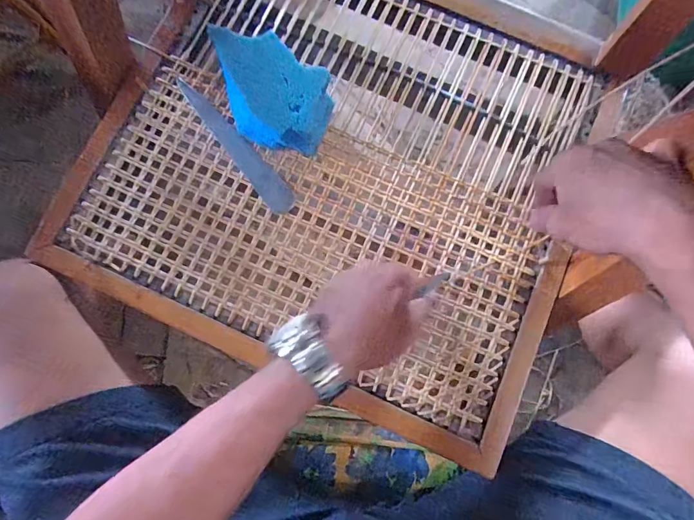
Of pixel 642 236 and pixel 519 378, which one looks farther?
pixel 519 378

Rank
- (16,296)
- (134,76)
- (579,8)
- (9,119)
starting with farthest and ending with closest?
(9,119) → (579,8) → (134,76) → (16,296)

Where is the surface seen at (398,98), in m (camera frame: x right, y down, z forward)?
(0.056, -0.175, 0.447)

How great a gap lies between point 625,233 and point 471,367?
19.1 cm

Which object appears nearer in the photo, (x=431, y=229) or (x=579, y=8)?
(x=431, y=229)

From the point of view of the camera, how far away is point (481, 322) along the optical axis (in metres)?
0.40

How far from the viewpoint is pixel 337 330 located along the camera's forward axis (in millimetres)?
301

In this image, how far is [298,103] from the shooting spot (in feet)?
1.27

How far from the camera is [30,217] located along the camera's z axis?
40.09 inches

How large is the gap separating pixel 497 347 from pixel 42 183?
1.13 meters

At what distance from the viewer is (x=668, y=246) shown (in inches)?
9.20

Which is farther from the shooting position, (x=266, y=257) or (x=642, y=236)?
(x=266, y=257)

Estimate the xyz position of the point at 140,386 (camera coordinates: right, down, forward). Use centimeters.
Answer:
(-20.8, 12.7, 41.3)

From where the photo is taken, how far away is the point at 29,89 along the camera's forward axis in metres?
0.86

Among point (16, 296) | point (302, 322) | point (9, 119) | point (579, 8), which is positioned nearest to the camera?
point (302, 322)

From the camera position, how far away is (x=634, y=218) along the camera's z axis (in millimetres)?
251

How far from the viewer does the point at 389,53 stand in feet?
1.50

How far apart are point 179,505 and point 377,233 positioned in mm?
277

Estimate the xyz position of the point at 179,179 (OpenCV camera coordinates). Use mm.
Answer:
(-173, -83, 425)

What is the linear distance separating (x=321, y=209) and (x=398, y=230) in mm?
81

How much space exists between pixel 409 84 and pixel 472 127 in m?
0.08

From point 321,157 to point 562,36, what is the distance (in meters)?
0.31

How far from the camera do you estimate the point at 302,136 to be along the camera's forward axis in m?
0.39
